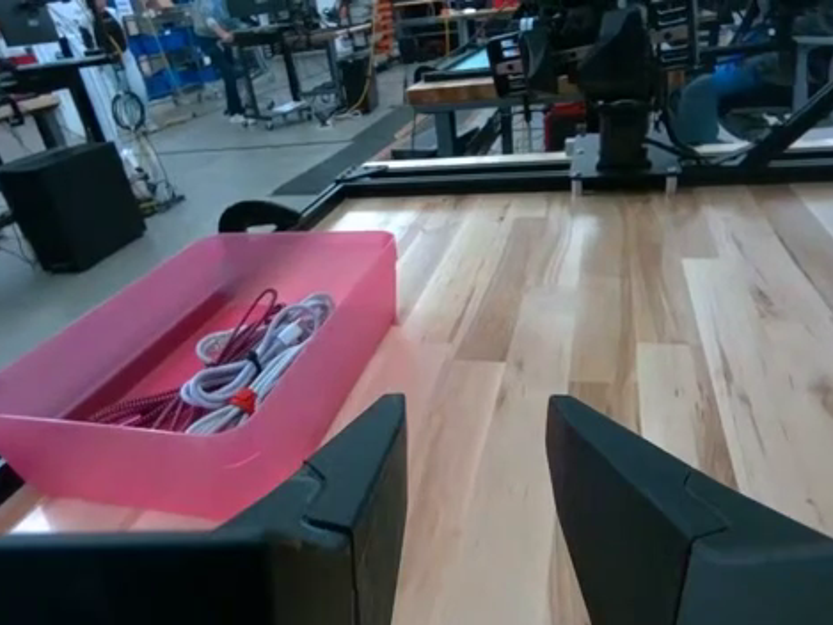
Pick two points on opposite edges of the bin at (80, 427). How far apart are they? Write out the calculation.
Actual size ≈ 27.2 cm
Edges: (42, 492), (397, 259)
Size in pixels = sqrt((397 - 42)^2 + (492 - 259)^2) = 425 px
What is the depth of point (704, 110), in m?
0.64
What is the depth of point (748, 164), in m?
0.63
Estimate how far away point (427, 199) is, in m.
0.72
